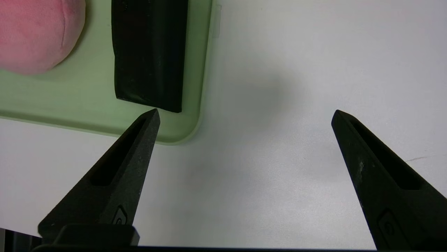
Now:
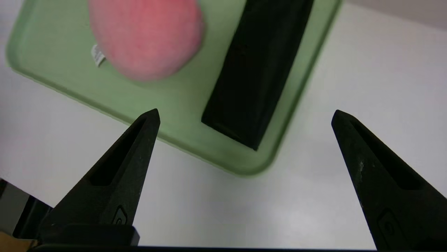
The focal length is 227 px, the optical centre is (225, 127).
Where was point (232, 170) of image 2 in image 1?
[165, 140]
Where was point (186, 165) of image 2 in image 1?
hidden
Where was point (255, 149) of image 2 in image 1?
[177, 111]
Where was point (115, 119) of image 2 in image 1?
[36, 123]
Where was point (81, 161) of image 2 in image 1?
[19, 176]
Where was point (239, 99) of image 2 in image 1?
[137, 61]
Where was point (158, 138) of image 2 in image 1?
[82, 130]
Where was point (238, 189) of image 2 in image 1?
[177, 157]
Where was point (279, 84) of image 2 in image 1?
[175, 31]
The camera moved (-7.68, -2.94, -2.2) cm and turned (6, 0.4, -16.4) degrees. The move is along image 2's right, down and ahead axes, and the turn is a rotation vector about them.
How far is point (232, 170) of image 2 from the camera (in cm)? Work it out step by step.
Match in image 1: (165, 140)
Lens distortion: small
With the camera's turn undone = (165, 140) rotated by (-6, -0.4, 16.4) degrees = (158, 146)
Shift in x = 158 − 232 = -74 px
Pixels from centre = 158 − 225 = -67 px
Depth = (focal length × move right − pixels from centre × move ahead) / shift = (227 × (-7.68) − (-67) × (-2.2)) / (-74) = (-1743.36 − 147.4) / (-74) = -1890.76 / (-74) = 25.6 cm
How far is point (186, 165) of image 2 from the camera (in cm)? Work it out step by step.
Match in image 1: hidden, so can't triangulate
Estimated depth ≈ 26.7 cm
